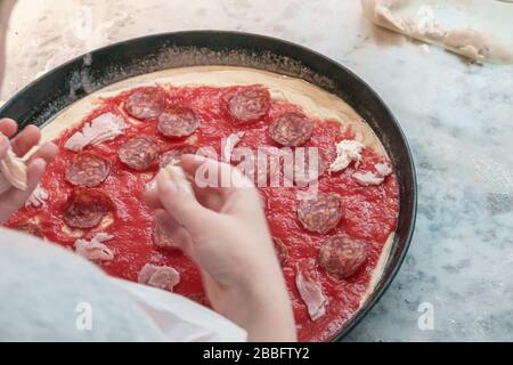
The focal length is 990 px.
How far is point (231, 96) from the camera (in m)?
0.950
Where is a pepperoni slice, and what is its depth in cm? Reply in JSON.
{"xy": [86, 208], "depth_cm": 88.2}
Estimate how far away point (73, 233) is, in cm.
87.2
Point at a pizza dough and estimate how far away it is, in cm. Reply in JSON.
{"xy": [249, 80], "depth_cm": 97.1}
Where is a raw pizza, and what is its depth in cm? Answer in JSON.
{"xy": [192, 122], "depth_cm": 93.4}
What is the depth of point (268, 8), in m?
1.076
